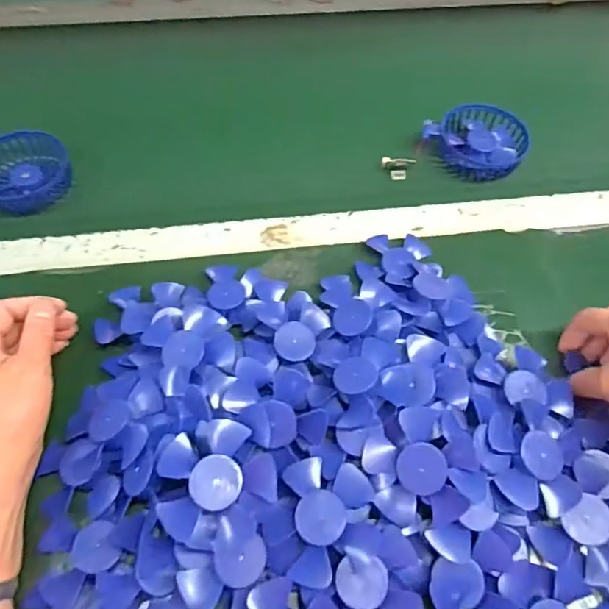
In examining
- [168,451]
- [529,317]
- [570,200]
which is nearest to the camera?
[168,451]

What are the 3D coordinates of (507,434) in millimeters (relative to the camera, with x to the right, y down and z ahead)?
(138, 86, 386)

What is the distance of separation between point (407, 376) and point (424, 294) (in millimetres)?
82

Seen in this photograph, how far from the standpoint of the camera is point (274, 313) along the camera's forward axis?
43.7cm

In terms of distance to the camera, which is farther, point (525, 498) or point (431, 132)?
point (431, 132)

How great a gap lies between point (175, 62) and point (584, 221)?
1.884 feet

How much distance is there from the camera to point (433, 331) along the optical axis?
436 millimetres

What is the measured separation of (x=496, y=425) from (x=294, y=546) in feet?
0.51

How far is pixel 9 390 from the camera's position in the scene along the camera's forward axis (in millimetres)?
359

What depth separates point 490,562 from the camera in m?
0.37

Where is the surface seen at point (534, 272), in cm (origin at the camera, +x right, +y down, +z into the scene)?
(20.3, -3.0, 48.7)

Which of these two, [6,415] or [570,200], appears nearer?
[6,415]

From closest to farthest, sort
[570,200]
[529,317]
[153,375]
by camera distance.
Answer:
[153,375] < [529,317] < [570,200]

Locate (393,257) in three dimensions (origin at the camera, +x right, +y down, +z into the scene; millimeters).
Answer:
(78, -42, 476)

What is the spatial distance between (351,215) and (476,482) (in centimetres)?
25.7

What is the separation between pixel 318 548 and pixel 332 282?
20.3 cm

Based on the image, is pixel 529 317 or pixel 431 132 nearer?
pixel 529 317

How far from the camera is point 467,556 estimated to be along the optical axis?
0.37m

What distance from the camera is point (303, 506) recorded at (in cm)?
36.1

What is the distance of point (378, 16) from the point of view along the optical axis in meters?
0.74

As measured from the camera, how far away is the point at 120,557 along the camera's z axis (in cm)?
36.6

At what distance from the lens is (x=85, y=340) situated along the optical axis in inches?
17.28
